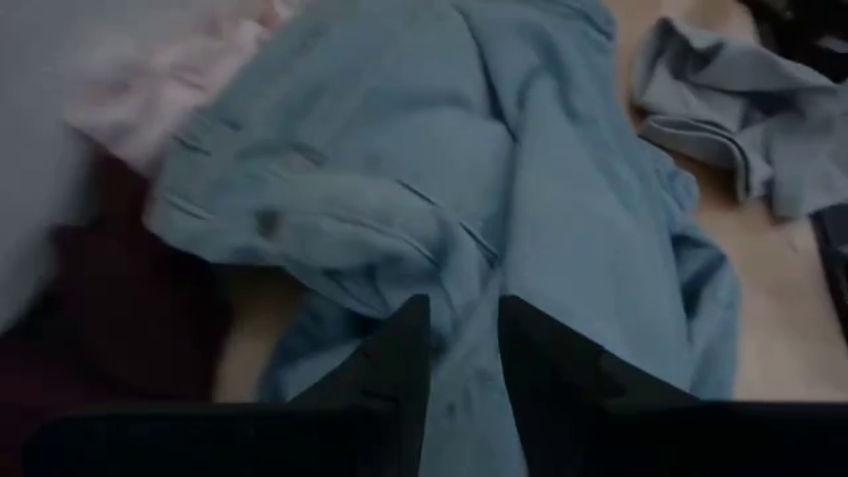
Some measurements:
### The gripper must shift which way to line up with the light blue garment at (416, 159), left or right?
Left, no doubt.

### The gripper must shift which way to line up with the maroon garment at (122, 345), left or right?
Left, no doubt.

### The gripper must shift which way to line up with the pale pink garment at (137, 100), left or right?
Left, no doubt.

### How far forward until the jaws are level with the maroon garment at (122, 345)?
4.1 cm from the fingertips.

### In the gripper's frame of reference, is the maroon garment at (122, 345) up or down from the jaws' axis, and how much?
For the arm to point straight at the maroon garment at (122, 345), its up/down shift in the gripper's frame is 3.5 cm down.

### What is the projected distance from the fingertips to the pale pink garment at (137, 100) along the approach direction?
About 7.6 cm, forward only.

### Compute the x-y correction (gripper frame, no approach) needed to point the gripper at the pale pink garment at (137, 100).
Go 12.2 cm to the left and 5.1 cm up.

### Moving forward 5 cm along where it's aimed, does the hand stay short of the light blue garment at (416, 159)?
Yes

